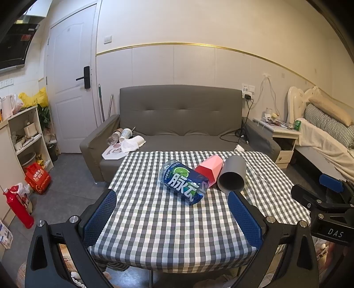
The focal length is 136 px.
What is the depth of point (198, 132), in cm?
121.9
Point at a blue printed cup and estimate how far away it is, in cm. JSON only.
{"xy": [184, 182], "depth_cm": 28.7}
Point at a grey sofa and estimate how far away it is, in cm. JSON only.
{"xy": [180, 124], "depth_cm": 120.4}
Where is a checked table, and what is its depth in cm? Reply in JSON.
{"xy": [166, 224], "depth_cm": 25.1}
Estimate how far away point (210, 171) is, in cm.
32.1
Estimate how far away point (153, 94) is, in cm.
114.1
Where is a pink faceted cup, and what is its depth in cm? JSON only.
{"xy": [209, 168], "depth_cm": 32.2}
